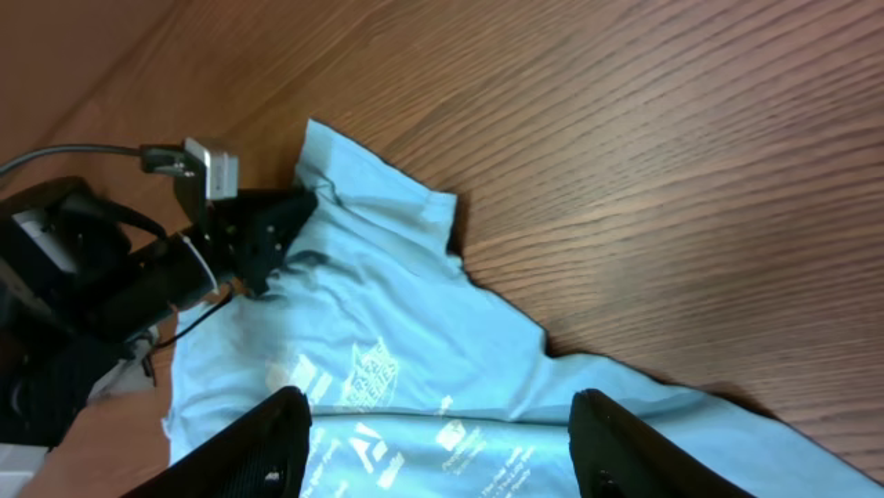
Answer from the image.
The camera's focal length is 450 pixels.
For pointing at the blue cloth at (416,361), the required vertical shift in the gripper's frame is down.
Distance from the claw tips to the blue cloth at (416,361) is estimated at 332 millimetres.
